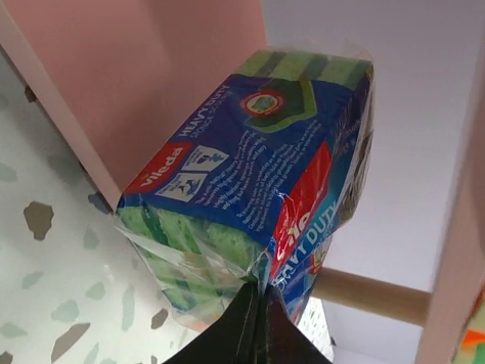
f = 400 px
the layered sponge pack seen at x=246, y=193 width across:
7.9 cm
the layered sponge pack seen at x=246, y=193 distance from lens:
12.9 cm
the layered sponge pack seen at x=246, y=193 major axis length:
13.6 cm
